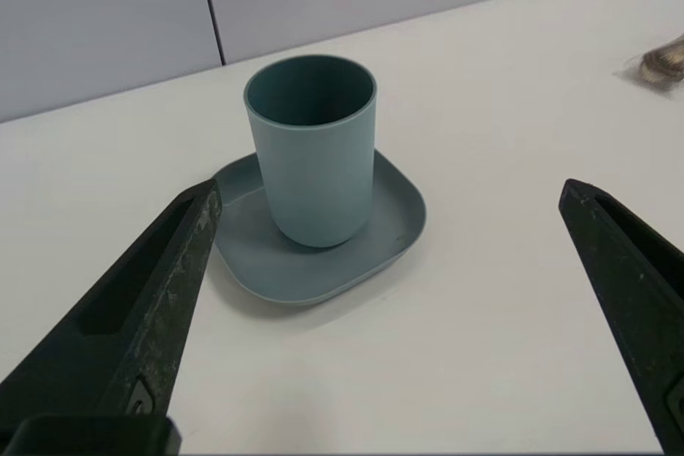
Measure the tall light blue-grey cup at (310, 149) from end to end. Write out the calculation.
Physical size ≈ 11.7 cm
Endpoints: (310, 55), (310, 246)
Size in pixels = 246 - 55 = 191 px
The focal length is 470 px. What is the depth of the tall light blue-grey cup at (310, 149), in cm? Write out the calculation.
Depth = focal length × physical size / size in pixels = 470 × 11.7 / 191 = 28.8 cm
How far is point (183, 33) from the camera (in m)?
0.444
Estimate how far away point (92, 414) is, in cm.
6.0
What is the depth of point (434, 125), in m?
0.407
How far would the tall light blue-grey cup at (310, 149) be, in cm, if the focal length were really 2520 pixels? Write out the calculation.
Depth = focal length × physical size / size in pixels = 2520 × 11.7 / 191 = 154.4 cm
